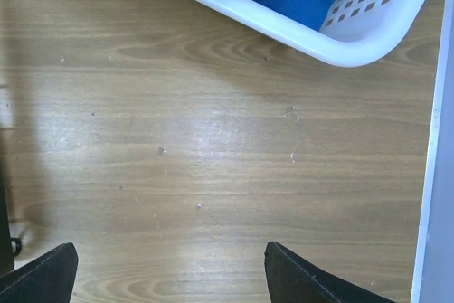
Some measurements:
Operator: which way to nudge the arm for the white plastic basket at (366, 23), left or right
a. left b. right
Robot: b
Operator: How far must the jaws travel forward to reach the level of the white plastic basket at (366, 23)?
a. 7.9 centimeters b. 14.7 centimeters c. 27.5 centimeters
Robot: b
